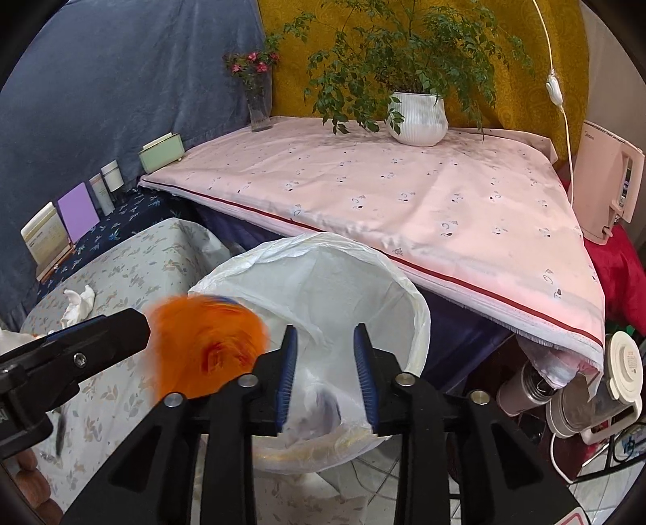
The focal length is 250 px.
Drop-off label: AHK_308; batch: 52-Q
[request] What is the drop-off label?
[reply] The drop-off label is AHK_308.
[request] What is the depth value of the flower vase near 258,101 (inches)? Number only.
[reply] 35.7
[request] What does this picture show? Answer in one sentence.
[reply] It shows a gripper above a bin with a white liner, in front of a pink-covered table with plants on it.
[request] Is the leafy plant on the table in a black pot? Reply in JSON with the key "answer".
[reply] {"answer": "no"}
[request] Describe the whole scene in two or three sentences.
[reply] A black two-fingered gripper reaches over a bin lined with a white plastic bag, with a blurry orange object beside it. Behind the bin is a table covered in a pink patterned cloth, holding a leafy plant in a white pot and a vase of flowers. A pink kettle and other kitchen items sit to the right, and several small boxes and bottles stand to the left.
